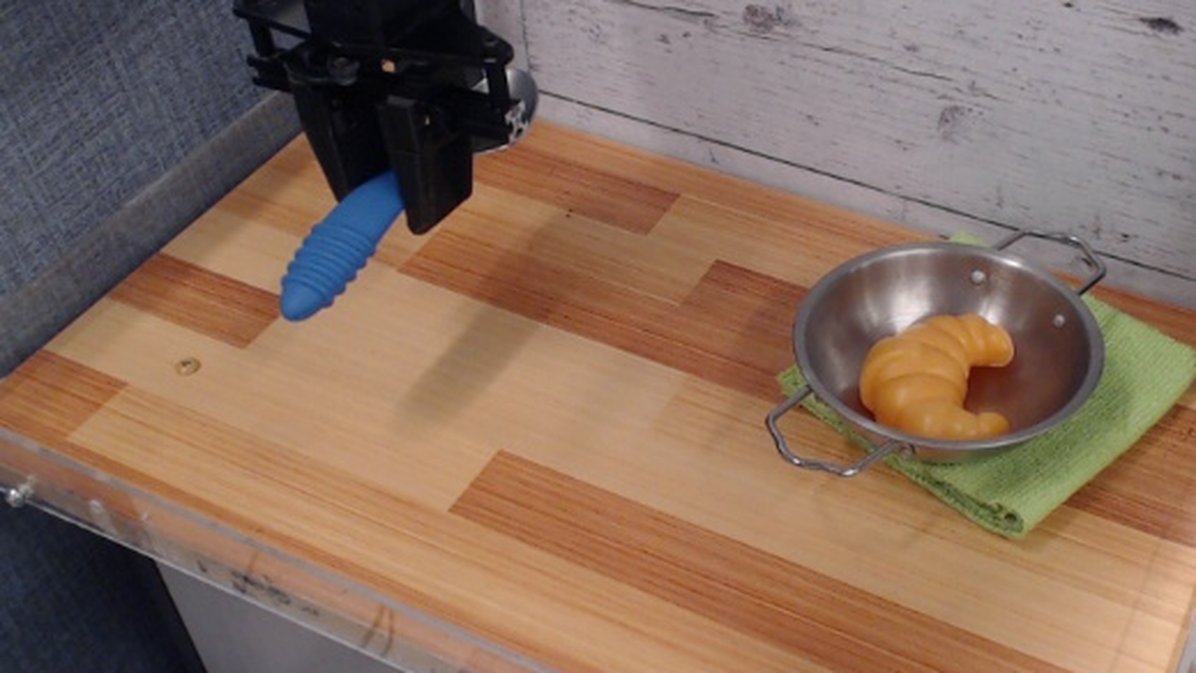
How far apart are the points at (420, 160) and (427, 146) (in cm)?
0.6
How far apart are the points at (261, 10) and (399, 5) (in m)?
0.05
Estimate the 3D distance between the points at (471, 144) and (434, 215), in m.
0.03
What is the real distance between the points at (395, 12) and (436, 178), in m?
0.05
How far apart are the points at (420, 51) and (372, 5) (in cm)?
1.9
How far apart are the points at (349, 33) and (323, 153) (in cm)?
4.9
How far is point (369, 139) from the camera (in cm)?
46.0
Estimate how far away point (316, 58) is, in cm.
43.8
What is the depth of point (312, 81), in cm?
43.5
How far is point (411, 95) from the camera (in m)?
0.42
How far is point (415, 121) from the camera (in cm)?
42.1
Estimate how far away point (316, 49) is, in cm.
44.0
